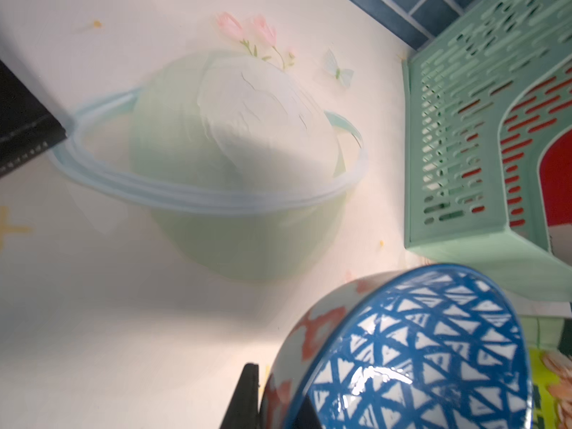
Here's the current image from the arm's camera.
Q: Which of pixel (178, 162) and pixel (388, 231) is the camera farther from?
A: That would be pixel (388, 231).
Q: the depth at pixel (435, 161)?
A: The camera is 0.292 meters from pixel (435, 161).
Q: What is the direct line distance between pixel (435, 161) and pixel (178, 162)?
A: That's roughly 0.277 meters.
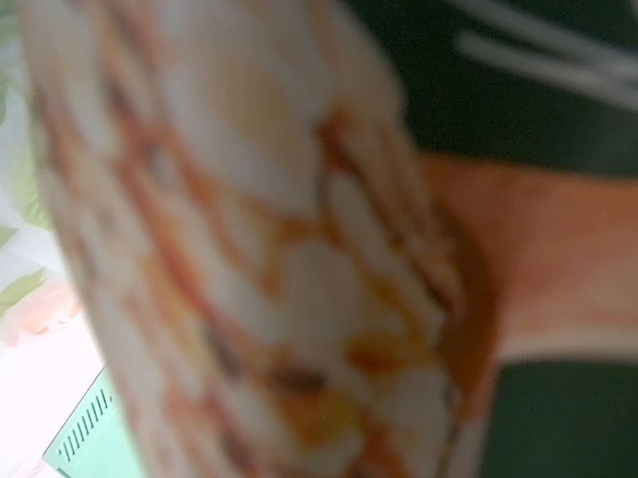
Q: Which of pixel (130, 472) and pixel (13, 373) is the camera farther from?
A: That would be pixel (130, 472).
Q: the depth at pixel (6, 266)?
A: The camera is 0.256 meters from pixel (6, 266).
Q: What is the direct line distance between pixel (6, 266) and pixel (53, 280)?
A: That's roughly 0.035 meters.
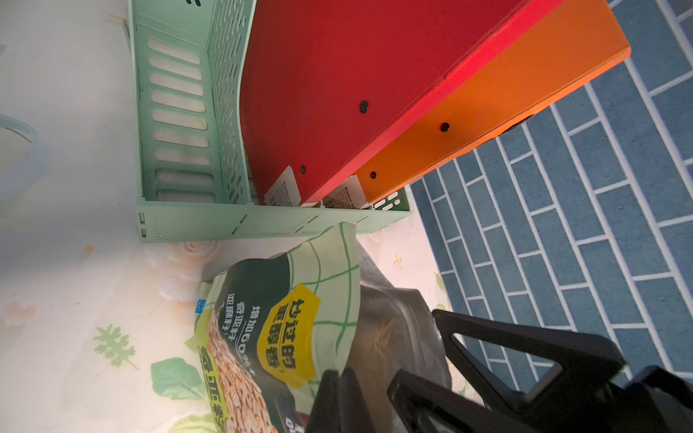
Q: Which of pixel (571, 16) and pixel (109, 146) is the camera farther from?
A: That would be pixel (109, 146).
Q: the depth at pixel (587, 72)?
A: The camera is 0.188 meters from pixel (587, 72).
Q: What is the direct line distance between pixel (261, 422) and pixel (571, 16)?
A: That's roughly 0.318 meters.
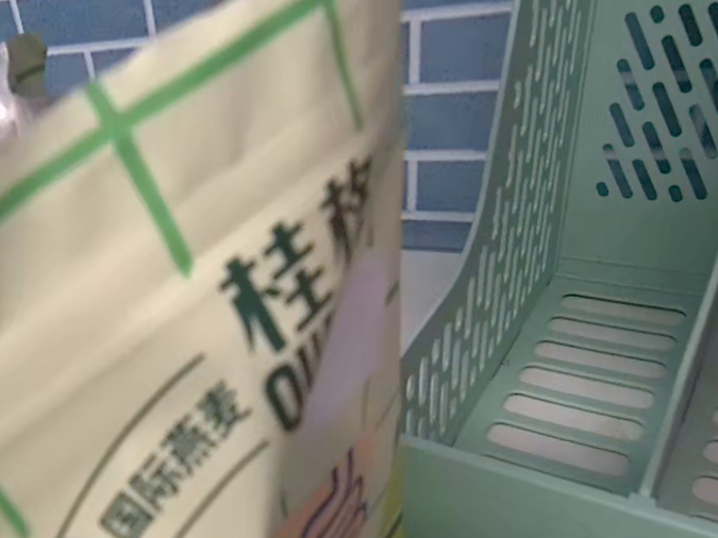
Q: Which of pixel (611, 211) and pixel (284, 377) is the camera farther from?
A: That would be pixel (611, 211).
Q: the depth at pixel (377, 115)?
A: The camera is 0.077 meters from pixel (377, 115).
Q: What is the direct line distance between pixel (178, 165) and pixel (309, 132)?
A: That's roughly 0.013 meters.
